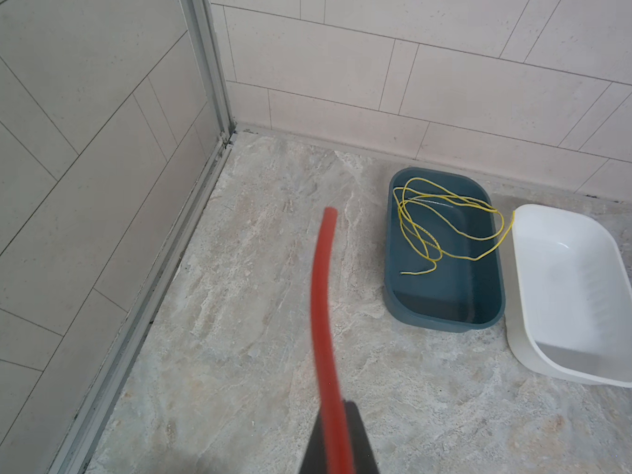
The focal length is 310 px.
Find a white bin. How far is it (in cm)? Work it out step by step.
Pixel: (576, 334)
Opposite edges: (506, 302), (631, 291)
Apparent size = √((631 - 506)² + (302 - 291)²) = 125 px
Physical size ≈ 17.6 cm
Distance = focal length × physical size / apparent size = 310 × 17.6 / 125 = 43.6 cm
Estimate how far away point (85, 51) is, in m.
0.335
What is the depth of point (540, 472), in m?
0.380
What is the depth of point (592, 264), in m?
0.495
